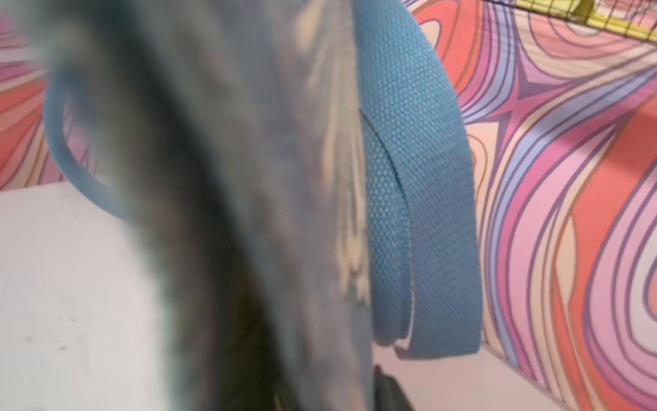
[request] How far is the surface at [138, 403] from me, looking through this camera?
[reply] About 37.1 centimetres from the camera.
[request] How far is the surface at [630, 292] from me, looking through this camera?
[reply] About 46.2 centimetres from the camera.
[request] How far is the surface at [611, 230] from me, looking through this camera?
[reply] About 46.3 centimetres from the camera.
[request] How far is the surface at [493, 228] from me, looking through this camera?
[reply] About 55.0 centimetres from the camera.
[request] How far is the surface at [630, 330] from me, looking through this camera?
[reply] About 46.9 centimetres from the camera.
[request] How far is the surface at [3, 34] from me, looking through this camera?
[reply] About 50.8 centimetres from the camera.
